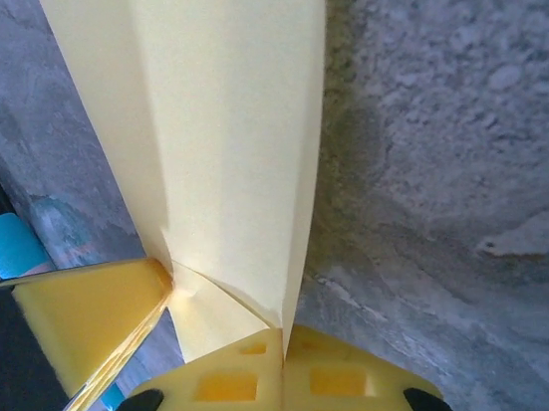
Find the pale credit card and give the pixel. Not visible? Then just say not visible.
not visible

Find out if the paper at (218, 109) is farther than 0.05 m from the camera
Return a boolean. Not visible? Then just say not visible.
true

